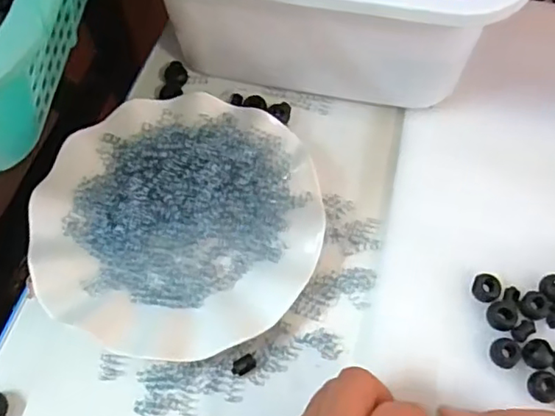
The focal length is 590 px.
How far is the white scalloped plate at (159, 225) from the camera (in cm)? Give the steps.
Edge pixels: (29, 225), (326, 225)
True size ≈ 19.6 cm
Apparent size = 326 − 29 = 297 px
Distance = focal length × true size / apparent size = 590 × 19.6 / 297 = 38.9 cm
